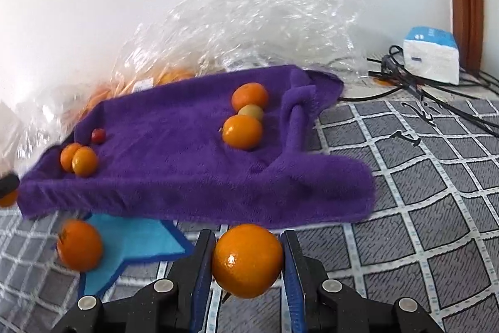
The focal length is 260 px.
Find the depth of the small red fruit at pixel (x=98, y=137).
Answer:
0.316 m
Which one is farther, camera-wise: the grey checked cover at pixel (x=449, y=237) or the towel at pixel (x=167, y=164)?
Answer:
the towel
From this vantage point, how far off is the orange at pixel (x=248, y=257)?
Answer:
0.096 m
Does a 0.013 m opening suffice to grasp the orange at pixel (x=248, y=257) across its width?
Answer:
no
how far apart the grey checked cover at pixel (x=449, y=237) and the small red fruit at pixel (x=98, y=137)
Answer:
0.401 m
